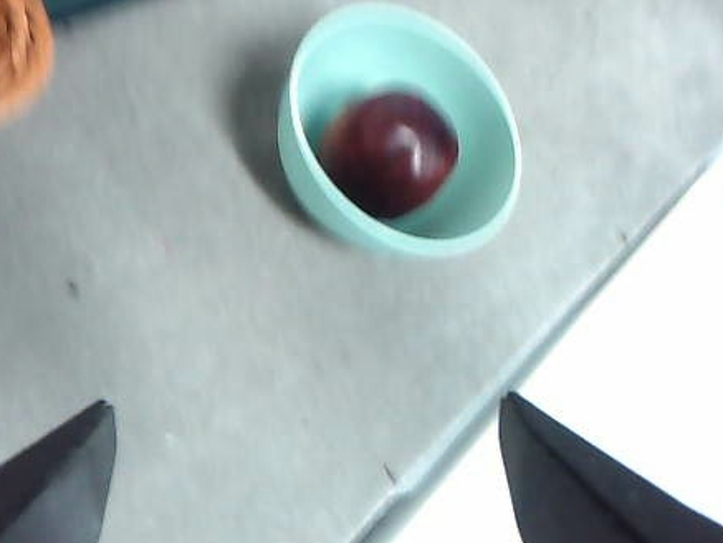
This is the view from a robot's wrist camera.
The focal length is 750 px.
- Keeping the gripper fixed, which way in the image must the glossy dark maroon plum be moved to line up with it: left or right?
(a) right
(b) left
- (b)
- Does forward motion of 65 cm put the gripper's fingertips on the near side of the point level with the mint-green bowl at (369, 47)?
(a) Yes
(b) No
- (b)
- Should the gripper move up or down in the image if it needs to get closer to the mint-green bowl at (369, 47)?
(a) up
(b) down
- (a)
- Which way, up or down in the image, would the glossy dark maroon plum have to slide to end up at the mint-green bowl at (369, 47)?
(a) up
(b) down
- (a)
